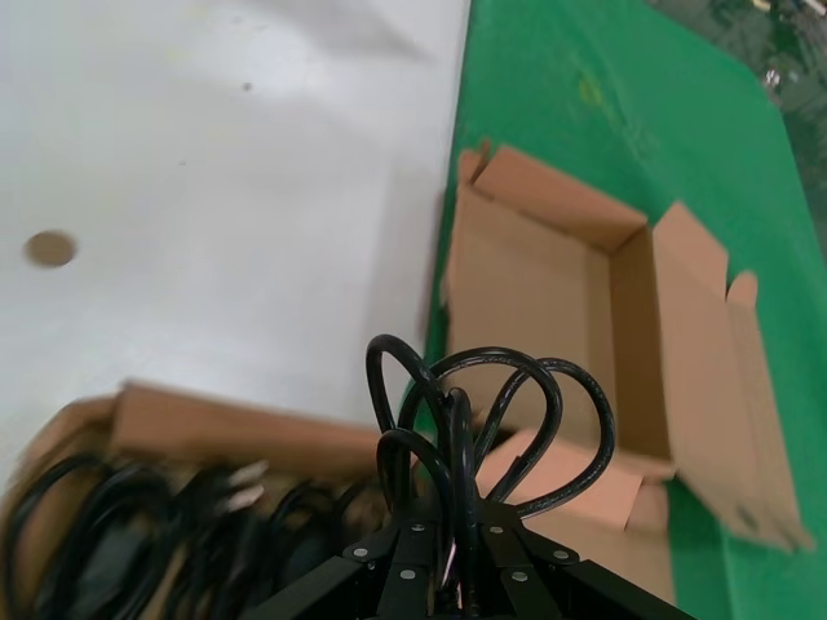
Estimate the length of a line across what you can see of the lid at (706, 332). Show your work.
Physical span ≈ 31.6 cm
Edges: (679, 205), (752, 539)
Span in the image = √((752 - 679)² + (539 - 205)²) = 342 px
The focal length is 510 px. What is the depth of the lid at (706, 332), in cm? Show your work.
Distance from the camera = focal length × physical span / span in the image = 510 × 31.6 / 342 = 47.1 cm
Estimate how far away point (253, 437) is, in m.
0.285
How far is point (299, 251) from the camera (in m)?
0.389
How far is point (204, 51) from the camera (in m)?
0.426
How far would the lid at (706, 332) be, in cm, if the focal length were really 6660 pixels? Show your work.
Distance from the camera = focal length × physical span / span in the image = 6660 × 31.6 / 342 = 615.4 cm
